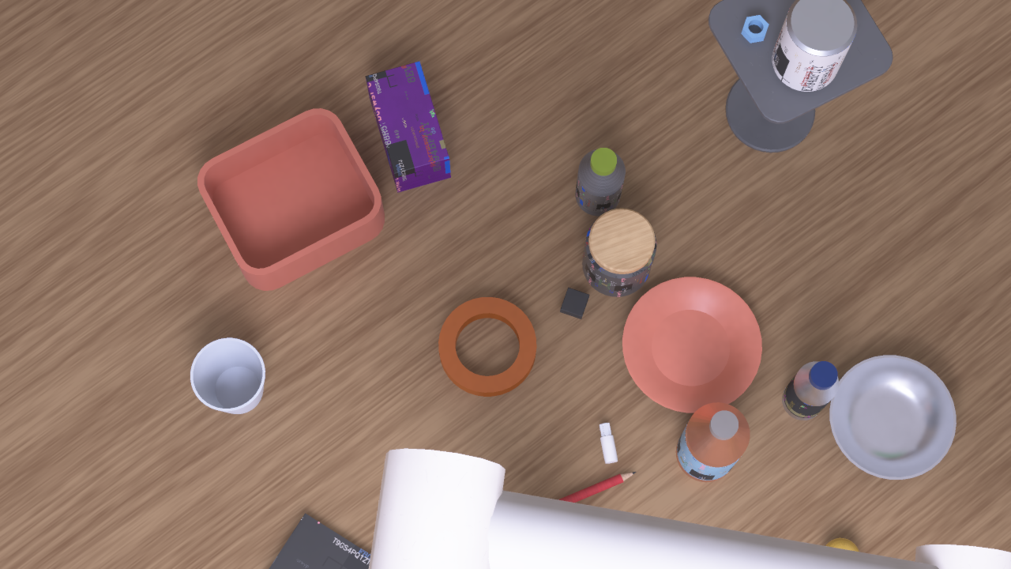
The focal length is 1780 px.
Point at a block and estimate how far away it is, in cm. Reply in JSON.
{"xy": [574, 303], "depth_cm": 211.0}
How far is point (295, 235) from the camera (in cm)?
214.3
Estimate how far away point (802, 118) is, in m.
2.179
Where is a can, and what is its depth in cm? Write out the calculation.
Position in the image: (813, 43)
Endpoints: (781, 29), (845, 54)
Span in the image = sqrt((845 - 781)^2 + (54 - 29)^2) = 69 px
Physical span ≈ 7.1 cm
Depth = focal length * physical span / span in the image = 1780 * 7.1 / 69 = 183.2 cm
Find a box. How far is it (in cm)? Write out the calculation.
Position in the image: (408, 126)
Endpoints: (391, 69), (426, 184)
Span in the image = sqrt((426 - 391)^2 + (184 - 69)^2) = 120 px
Physical span ≈ 14.3 cm
Depth = focal length * physical span / span in the image = 1780 * 14.3 / 120 = 212.1 cm
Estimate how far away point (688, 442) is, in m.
1.957
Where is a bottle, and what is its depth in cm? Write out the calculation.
Position in the image: (810, 390)
Endpoints: (795, 375), (827, 403)
Span in the image = sqrt((827 - 795)^2 + (403 - 375)^2) = 43 px
Physical span ≈ 4.7 cm
Depth = focal length * physical span / span in the image = 1780 * 4.7 / 43 = 194.6 cm
